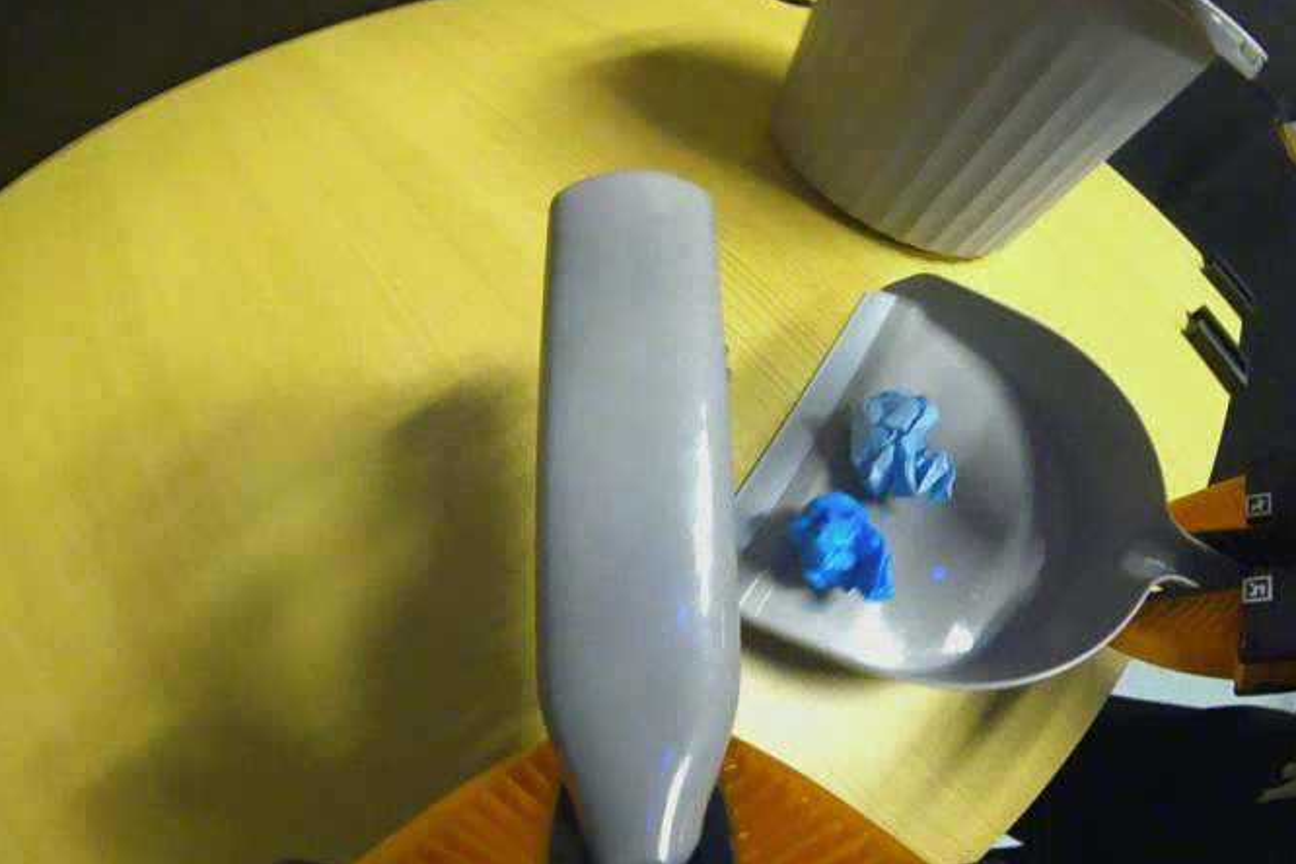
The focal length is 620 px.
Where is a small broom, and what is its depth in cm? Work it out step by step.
Pixel: (635, 485)
Edges: (539, 658), (736, 658)
Apparent size = 736 - 539 = 197 px
True size ≈ 3.2 cm
Distance = focal length * true size / apparent size = 620 * 3.2 / 197 = 10.1 cm
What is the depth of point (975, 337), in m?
0.247
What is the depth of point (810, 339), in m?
0.262
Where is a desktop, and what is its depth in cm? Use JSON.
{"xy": [218, 446], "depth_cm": 20.3}
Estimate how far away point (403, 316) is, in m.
0.237
